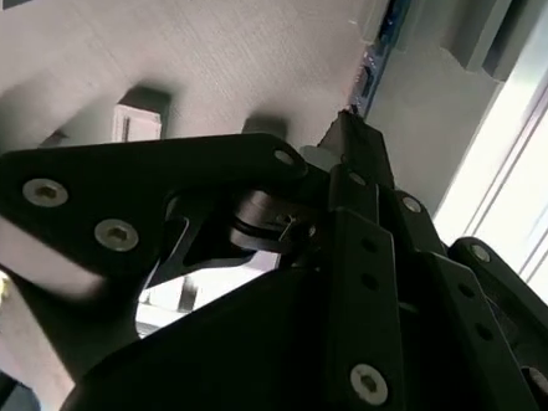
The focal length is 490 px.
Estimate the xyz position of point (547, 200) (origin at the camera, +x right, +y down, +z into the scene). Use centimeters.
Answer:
(12.3, -0.2, 21.1)

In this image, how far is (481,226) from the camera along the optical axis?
0.222 metres

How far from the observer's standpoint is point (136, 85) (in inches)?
7.56

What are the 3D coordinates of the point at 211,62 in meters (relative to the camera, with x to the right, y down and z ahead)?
(-0.023, -0.054, 0.184)

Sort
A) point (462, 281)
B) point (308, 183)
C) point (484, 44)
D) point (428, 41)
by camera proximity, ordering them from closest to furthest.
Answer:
point (462, 281), point (308, 183), point (484, 44), point (428, 41)

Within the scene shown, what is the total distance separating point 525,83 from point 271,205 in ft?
0.431

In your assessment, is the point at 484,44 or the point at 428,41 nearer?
the point at 484,44

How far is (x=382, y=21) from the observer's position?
150 mm

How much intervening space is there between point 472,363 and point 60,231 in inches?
2.62

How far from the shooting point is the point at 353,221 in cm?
9.9

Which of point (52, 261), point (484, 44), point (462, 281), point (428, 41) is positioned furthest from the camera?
point (428, 41)

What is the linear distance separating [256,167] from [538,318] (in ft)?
0.228

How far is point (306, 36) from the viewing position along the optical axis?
0.176m

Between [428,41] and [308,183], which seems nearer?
[308,183]

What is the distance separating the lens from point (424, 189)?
0.208m

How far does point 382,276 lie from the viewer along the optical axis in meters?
0.089

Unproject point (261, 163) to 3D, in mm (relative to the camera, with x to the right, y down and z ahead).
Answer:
(-3, -10, 112)

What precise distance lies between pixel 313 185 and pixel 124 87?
0.104 metres

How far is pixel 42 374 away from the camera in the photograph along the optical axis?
7.6 centimetres

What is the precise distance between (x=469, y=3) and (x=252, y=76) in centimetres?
8.2

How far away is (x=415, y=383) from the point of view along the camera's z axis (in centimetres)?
7.9

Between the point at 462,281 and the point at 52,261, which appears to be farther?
the point at 462,281

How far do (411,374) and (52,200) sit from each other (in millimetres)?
64
